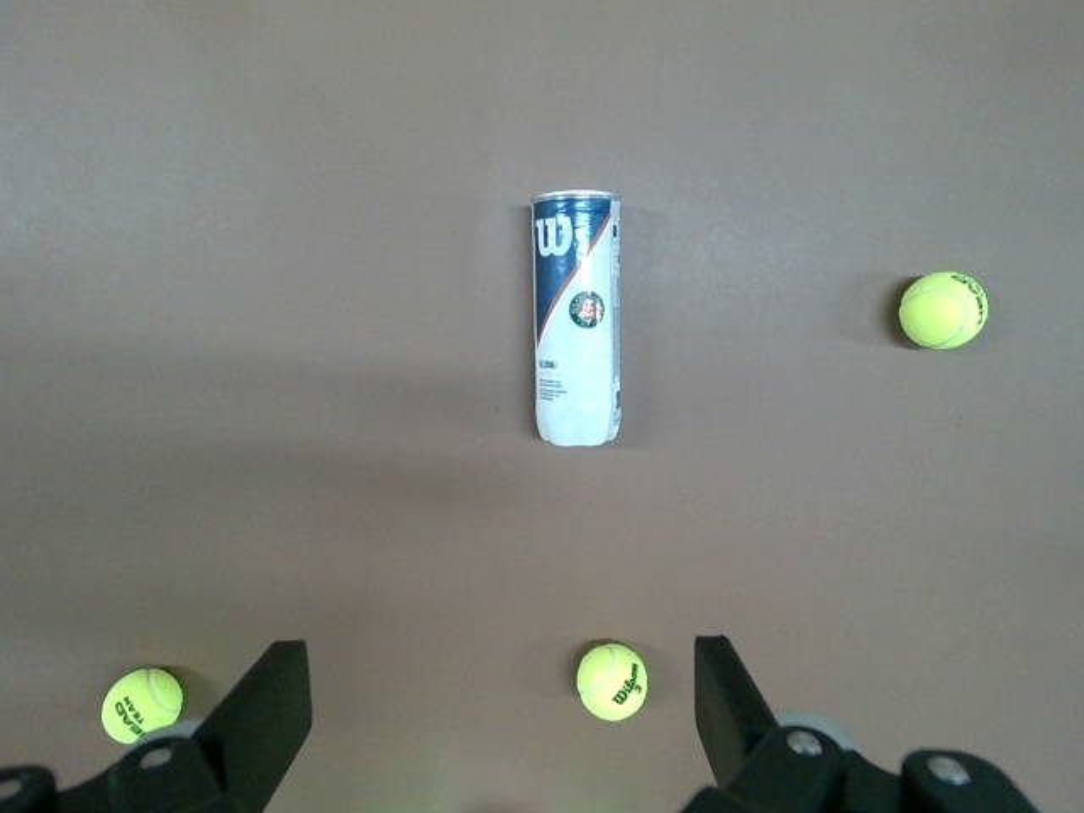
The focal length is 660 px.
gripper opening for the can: 7.2 centimeters
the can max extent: 21.0 centimeters
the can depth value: 52.8 centimeters
